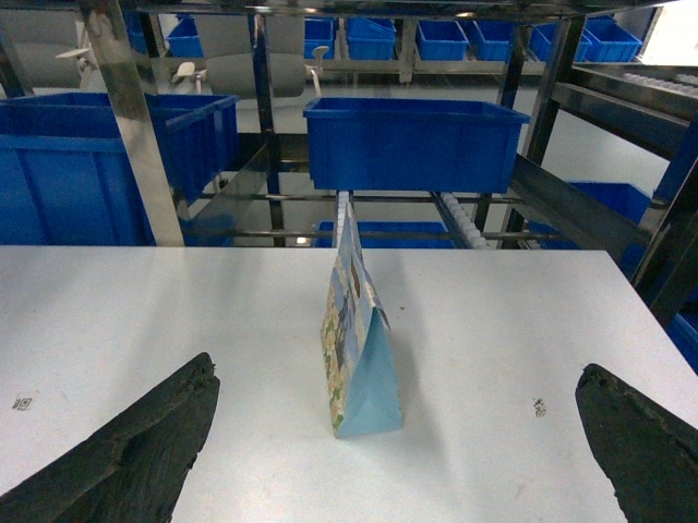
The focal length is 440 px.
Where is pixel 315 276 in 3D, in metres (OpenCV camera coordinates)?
(-0.051, 0.006, 0.516)

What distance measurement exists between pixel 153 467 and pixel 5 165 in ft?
2.189

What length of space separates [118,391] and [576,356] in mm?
428

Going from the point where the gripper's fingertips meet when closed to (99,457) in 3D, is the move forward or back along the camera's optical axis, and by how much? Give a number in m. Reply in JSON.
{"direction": "back", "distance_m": 0.034}

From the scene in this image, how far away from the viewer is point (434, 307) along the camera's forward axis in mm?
476

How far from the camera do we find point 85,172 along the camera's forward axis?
566 mm

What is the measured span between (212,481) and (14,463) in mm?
155

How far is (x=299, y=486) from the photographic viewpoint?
319 millimetres

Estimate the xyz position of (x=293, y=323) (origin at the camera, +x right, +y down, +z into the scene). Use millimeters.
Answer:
(-67, 55, 456)

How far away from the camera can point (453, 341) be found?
17.19 inches

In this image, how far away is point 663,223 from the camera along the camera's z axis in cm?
56.0

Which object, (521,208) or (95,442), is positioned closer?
(95,442)

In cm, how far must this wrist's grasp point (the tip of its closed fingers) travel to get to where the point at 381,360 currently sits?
20.9

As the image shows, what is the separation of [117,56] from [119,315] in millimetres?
258

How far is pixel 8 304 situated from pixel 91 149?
0.206 meters

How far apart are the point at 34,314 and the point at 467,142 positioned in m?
0.784

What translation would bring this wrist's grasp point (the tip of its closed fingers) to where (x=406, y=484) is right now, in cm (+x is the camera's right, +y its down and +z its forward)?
(2.6, 13.5, 22.0)

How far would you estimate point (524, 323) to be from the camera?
461mm

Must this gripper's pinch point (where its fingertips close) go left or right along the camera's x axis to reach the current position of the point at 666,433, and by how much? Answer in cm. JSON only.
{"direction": "right", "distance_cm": 4.5}

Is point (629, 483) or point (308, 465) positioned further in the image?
point (308, 465)

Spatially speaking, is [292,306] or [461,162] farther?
[461,162]

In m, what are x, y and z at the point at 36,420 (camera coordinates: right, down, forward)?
(-0.269, 0.125, 0.363)

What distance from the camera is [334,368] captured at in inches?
14.93

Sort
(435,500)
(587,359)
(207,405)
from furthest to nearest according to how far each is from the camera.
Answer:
(587,359) → (435,500) → (207,405)

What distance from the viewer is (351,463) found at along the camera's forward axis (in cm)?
33.4

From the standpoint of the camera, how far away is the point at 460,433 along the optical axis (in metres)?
0.355

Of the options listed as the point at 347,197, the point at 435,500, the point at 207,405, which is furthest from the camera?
the point at 347,197
